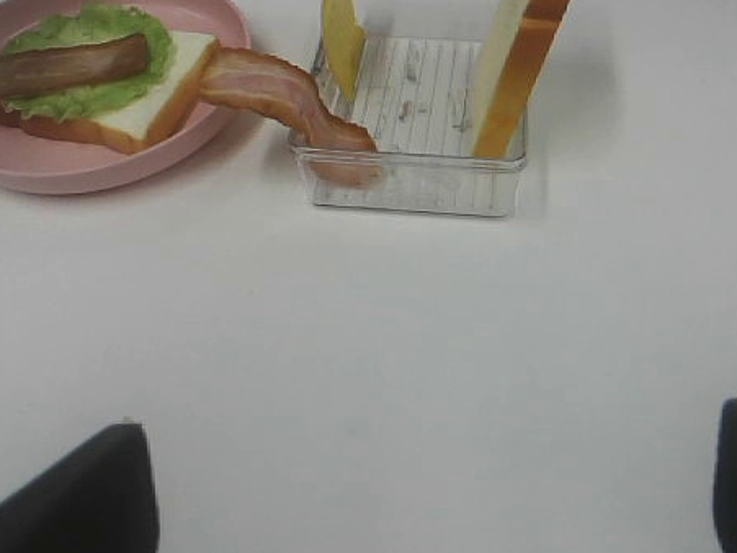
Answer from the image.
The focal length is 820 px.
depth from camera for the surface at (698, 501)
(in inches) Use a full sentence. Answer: Measured from the camera, the surface at (698, 501) is 13.7 inches away.
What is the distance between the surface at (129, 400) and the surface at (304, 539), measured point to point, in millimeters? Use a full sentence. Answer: From the surface at (129, 400) to the surface at (304, 539) it is 113 millimeters.
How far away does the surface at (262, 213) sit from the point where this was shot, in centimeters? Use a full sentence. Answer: Measured from the camera, the surface at (262, 213) is 47.7 centimeters away.
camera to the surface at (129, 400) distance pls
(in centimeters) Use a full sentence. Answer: Along the camera's viewing axis, the surface at (129, 400) is 40.4 centimeters out.
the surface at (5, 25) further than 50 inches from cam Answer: No
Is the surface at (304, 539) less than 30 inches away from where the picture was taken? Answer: Yes
